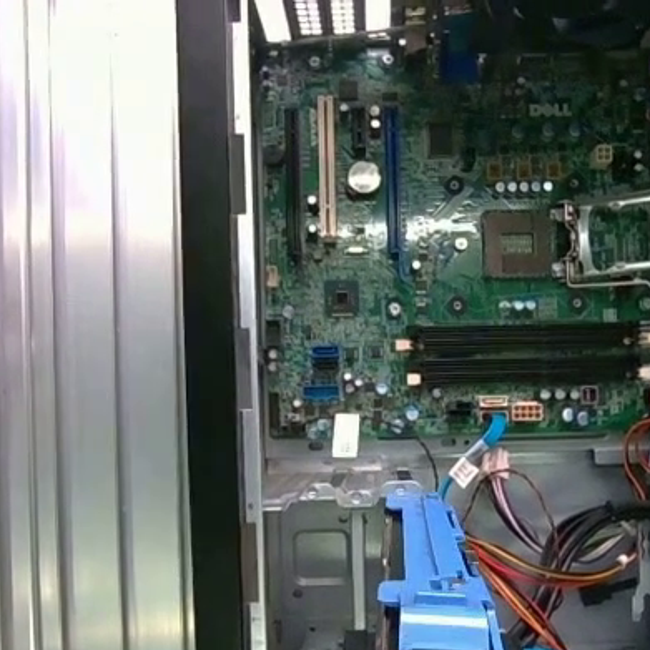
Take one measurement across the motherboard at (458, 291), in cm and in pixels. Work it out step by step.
Physical size ≈ 22.9 cm
Edge pixels: (454, 64), (461, 436)
Apparent size = √((461 - 454)² + (436 - 64)²) = 372 px
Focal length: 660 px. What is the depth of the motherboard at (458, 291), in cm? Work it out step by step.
Depth = focal length × physical size / apparent size = 660 × 22.9 / 372 = 40.6 cm
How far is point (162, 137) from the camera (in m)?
0.424
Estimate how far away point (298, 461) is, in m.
0.414
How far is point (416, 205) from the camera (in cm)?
40.9
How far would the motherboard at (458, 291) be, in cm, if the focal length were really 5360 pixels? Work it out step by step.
Depth = focal length × physical size / apparent size = 5360 × 22.9 / 372 = 330.0 cm
